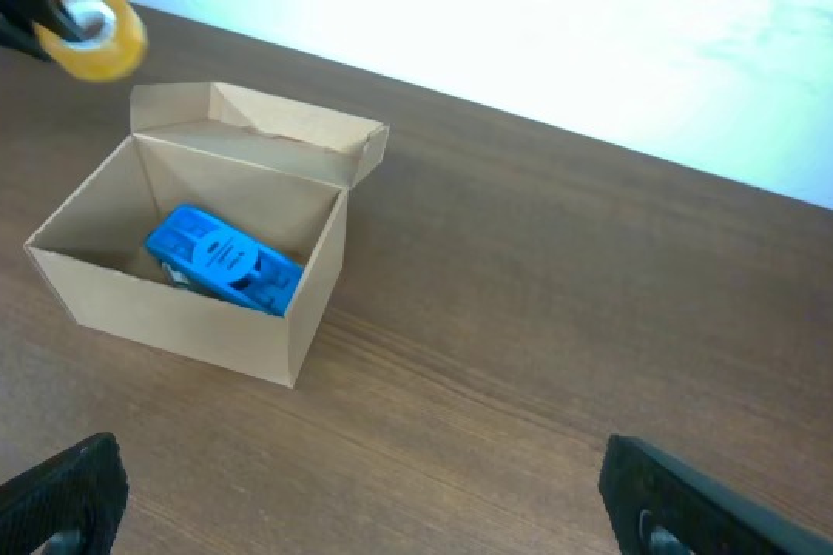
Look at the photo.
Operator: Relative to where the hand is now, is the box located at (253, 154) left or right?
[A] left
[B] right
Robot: [A] left
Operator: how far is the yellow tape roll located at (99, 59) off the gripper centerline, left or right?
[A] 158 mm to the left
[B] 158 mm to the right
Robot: [A] 158 mm to the left
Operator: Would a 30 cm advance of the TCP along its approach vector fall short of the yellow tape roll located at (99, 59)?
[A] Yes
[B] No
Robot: [B] No
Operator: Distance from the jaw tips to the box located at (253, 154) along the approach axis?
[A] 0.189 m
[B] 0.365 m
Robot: [B] 0.365 m
